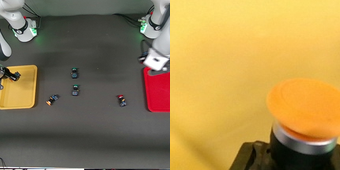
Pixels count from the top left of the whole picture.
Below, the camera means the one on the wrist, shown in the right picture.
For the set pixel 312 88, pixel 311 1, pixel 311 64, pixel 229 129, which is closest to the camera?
pixel 312 88

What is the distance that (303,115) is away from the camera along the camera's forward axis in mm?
126

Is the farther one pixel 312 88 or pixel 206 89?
pixel 206 89

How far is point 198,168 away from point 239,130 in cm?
4.8

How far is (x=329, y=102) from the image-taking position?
0.441 feet

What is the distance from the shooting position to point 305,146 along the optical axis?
0.13m

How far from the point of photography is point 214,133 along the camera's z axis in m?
0.26

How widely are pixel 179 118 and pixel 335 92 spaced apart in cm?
14.7

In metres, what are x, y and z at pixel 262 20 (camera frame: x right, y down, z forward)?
(0.005, -0.044, 0.209)

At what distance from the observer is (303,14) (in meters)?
0.20

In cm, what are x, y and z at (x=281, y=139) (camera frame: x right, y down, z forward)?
(1.2, 2.3, 13.1)

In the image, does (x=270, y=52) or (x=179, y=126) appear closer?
(x=270, y=52)

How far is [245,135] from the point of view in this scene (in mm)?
254

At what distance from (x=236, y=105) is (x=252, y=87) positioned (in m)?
0.02

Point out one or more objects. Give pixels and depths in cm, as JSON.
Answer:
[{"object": "yellow-capped button", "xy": [311, 108], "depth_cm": 13.0}]

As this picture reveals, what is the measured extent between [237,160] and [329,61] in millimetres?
107

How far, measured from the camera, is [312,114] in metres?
0.13

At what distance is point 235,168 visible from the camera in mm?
141
